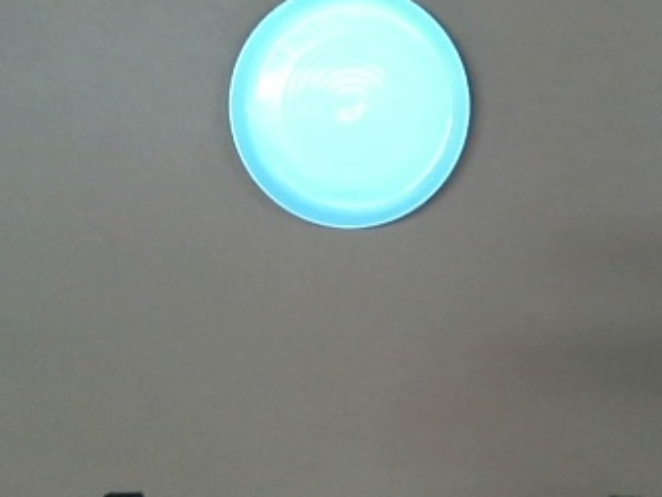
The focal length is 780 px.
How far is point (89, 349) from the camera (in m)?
0.651
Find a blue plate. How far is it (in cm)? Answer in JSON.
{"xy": [349, 85], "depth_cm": 60.5}
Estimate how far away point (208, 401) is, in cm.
65.2
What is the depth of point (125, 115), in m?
0.624
